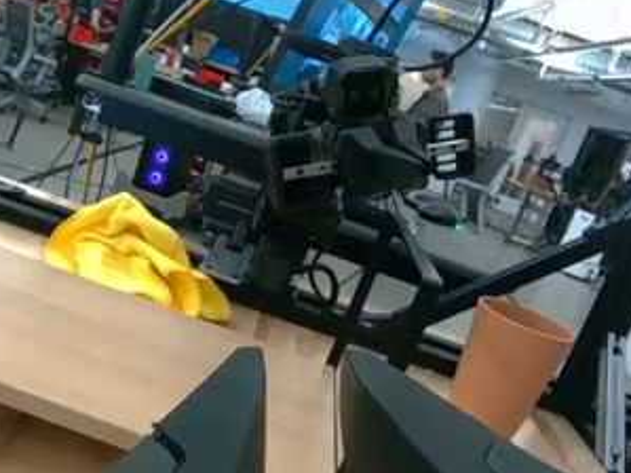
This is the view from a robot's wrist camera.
- depth to the spot at column 606, row 351: 76 cm.
- spatial distance the spot at column 606, row 47 to the spot at column 606, row 351: 412 cm.
- viewer distance to the spot at column 199, row 465: 7 cm.
- depth to the spot at column 165, row 243: 67 cm.
- further back: the spot at column 583, row 429 or the spot at column 404, row 414: The spot at column 583, row 429.
- measured distance the spot at column 583, row 429 to the spot at column 165, row 243: 50 cm.
- lens-to-spot at column 606, row 47 distance: 440 cm.
- the spot at column 83, row 296 range from camera: 49 cm.
